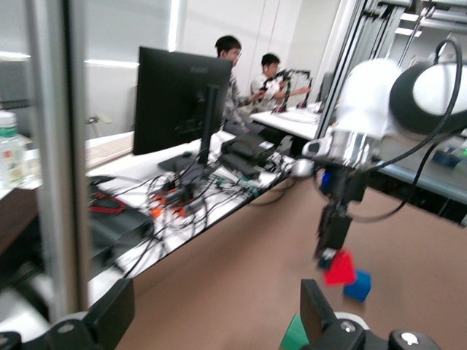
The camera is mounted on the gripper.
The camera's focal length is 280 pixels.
> Sideways distance, fingertips to the red block located at (x=339, y=268)?
Right: 18.5 cm
> How much reach is still needed along the approach axis to get level with the red block located at (x=339, y=268)?
30.2 cm
